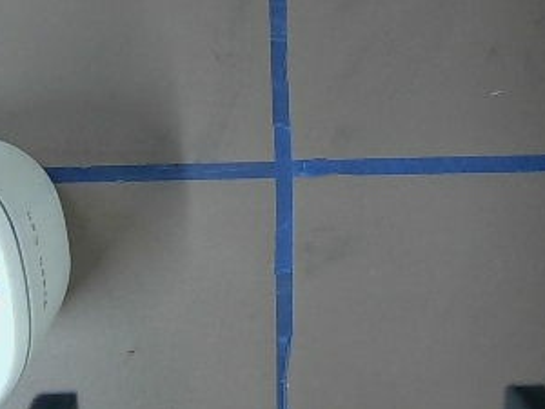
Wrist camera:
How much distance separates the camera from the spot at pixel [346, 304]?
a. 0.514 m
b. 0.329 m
a
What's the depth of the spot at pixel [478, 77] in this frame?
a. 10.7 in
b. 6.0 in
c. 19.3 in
c
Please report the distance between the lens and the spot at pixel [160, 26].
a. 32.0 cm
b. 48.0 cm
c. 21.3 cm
b
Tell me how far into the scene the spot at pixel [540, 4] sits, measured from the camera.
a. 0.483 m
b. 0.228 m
a
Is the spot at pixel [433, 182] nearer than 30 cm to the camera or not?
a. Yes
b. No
b
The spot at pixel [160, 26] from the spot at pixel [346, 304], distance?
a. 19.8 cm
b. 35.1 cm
a
